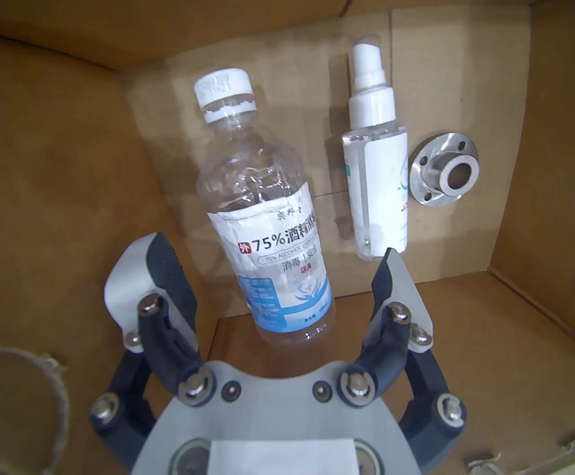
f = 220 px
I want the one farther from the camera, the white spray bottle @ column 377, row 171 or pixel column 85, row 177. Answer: It's the white spray bottle @ column 377, row 171.
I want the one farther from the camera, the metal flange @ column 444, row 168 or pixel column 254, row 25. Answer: It's the metal flange @ column 444, row 168.
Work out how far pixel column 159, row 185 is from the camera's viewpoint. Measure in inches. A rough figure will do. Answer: Estimated at 6 inches.
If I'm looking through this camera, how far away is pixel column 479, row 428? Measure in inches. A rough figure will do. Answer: 4 inches, roughly.
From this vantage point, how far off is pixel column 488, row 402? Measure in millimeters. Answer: Looks like 119 millimeters.
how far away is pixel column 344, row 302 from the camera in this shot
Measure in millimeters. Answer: Roughly 209 millimeters from the viewpoint.
